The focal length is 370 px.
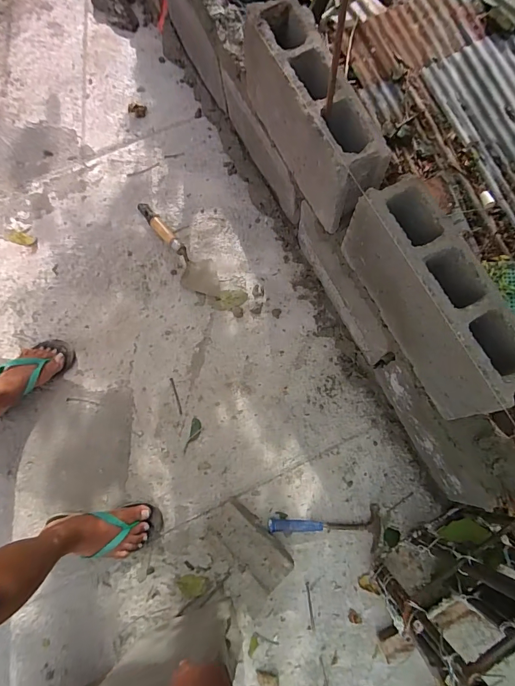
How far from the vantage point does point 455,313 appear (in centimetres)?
51.7

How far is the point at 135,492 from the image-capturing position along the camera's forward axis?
0.914 metres

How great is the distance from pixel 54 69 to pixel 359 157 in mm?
1264

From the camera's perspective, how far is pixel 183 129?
47.19 inches

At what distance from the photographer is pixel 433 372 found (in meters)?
0.629

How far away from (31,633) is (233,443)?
606mm

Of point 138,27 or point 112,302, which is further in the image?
point 138,27

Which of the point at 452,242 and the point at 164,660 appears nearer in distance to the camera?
the point at 452,242

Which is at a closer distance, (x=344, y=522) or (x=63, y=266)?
(x=344, y=522)

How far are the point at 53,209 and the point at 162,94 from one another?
52.0 centimetres

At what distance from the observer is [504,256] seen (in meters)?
2.281

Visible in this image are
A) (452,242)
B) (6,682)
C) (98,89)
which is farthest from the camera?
(98,89)

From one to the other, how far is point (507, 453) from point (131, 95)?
1.458 m

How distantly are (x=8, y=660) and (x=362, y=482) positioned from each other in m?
0.888

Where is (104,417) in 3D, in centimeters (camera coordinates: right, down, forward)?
(-38.3, 19.0, 96.4)

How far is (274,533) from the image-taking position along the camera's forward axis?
2.826 ft

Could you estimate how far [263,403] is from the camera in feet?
3.122

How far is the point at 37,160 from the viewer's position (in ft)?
4.003

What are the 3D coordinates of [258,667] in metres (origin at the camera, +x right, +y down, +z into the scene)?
(0.005, 0.724, 0.801)

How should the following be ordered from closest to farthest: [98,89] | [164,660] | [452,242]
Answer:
1. [452,242]
2. [164,660]
3. [98,89]

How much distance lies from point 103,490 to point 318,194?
0.843 meters

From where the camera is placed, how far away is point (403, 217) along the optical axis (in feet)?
1.896

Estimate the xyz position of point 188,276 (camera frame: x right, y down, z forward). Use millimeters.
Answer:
(-185, -183, 1043)
